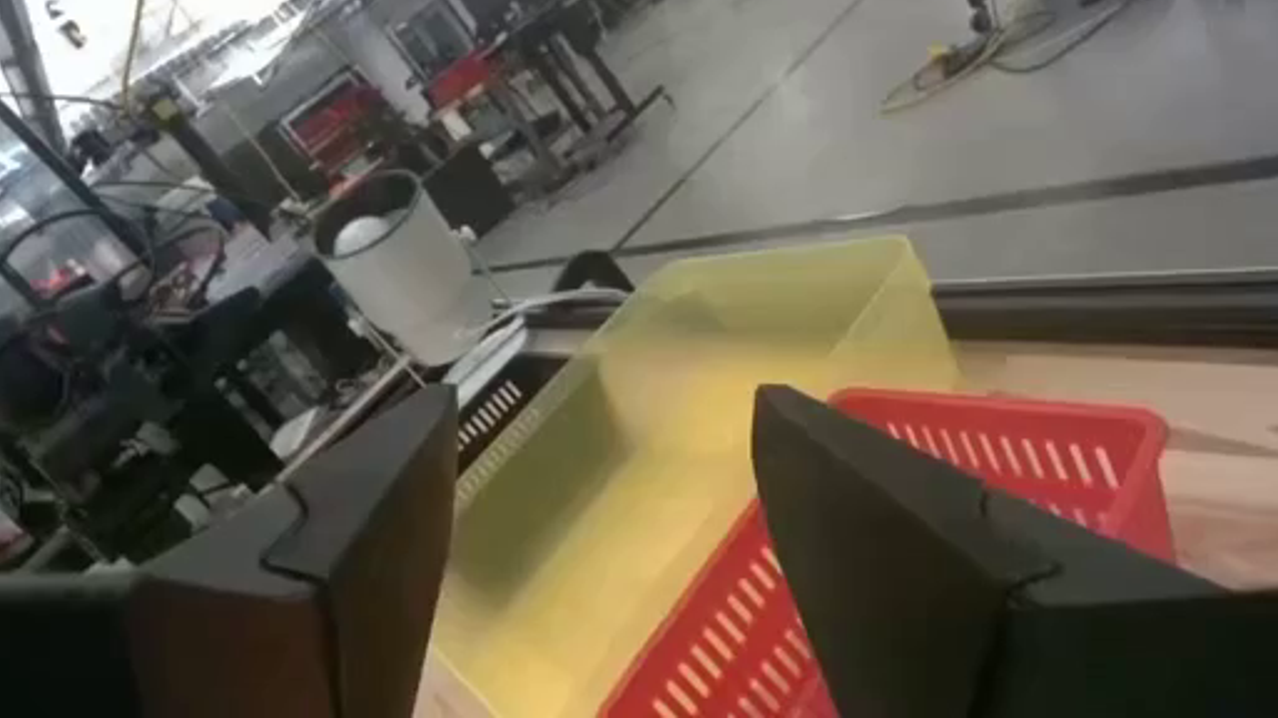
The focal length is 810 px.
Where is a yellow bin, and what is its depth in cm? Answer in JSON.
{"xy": [604, 494], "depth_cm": 46.2}
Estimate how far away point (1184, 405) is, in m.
0.282
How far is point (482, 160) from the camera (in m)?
3.829
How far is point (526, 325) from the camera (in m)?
0.738
